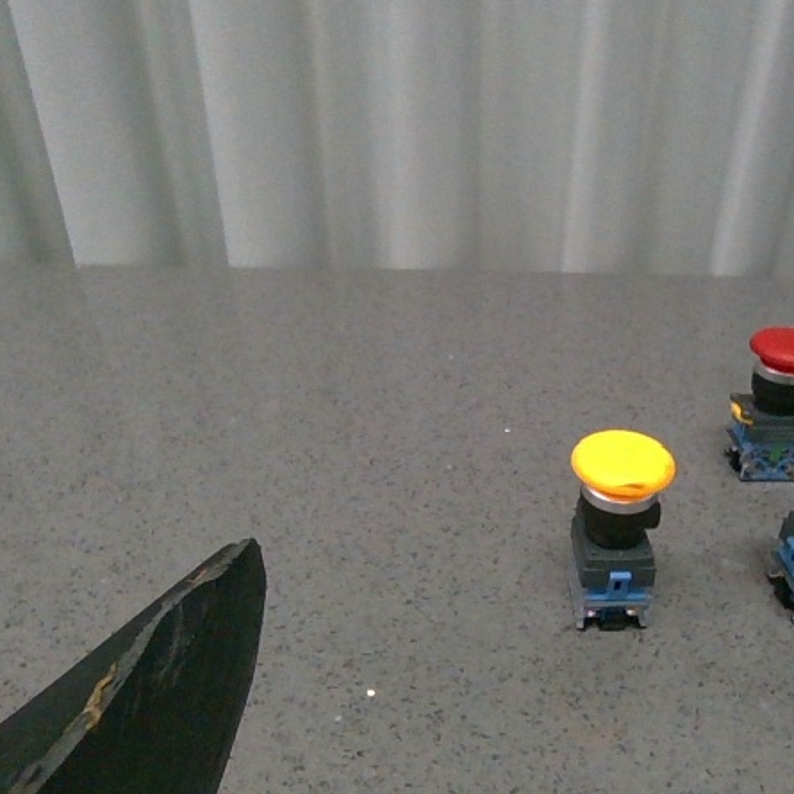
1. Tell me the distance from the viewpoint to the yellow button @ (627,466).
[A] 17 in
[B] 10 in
B
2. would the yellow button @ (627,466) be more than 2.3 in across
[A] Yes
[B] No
B
